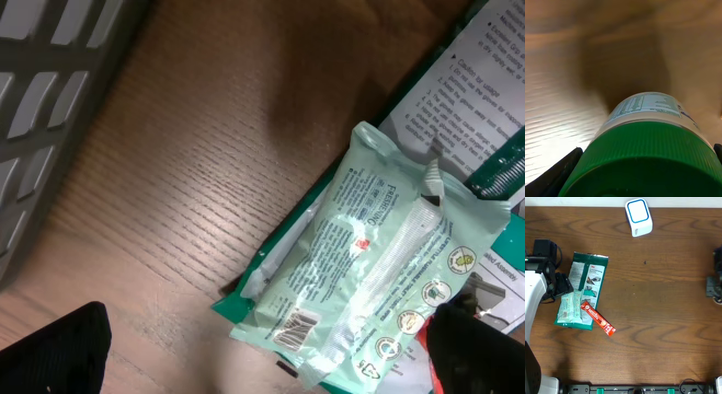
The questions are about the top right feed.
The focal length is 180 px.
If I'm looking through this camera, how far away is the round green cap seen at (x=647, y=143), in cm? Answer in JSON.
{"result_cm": 6.2}
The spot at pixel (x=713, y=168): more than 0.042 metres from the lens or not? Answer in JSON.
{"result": true}
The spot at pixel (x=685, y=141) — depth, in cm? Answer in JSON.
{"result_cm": 6.5}
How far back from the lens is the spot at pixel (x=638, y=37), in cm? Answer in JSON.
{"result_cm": 15.0}
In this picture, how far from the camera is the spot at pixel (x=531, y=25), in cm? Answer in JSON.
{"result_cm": 13.7}
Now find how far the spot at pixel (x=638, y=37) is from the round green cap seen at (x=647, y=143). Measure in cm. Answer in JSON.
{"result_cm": 11.2}
